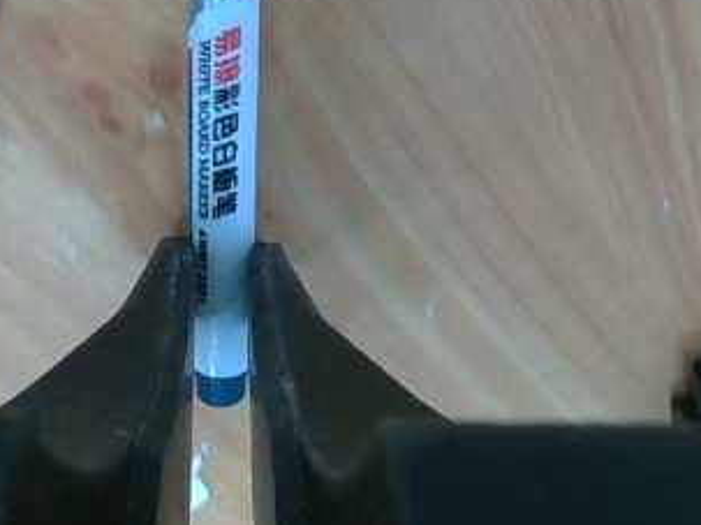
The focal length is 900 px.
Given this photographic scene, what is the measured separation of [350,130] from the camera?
0.469 ft

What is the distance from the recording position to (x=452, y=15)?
135 millimetres

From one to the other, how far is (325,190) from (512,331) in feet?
0.146

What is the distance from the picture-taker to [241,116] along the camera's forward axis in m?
0.129

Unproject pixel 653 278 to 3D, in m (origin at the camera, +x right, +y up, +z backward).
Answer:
(0.052, -0.002, -0.165)

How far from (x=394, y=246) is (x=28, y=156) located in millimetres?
62

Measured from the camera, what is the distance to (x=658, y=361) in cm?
17.5

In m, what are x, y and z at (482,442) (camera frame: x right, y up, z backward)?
(0.005, -0.007, -0.035)

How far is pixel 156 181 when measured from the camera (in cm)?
14.3

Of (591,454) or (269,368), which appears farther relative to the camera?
(269,368)

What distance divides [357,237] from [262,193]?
0.018 meters

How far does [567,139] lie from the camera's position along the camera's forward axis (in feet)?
0.487

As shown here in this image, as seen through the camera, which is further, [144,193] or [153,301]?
[144,193]

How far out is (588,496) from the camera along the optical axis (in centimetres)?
3.5

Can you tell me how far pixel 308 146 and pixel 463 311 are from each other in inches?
1.67

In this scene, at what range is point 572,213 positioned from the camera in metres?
0.156

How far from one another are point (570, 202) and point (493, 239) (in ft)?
0.045

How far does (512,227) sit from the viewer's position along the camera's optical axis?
0.512 ft

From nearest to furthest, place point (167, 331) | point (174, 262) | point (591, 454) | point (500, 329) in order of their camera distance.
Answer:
point (591, 454), point (167, 331), point (174, 262), point (500, 329)

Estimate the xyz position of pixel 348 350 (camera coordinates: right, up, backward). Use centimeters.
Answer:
(0.0, -0.9, -10.1)

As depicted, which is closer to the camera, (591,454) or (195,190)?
(591,454)

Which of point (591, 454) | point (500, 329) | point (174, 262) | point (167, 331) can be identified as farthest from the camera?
point (500, 329)
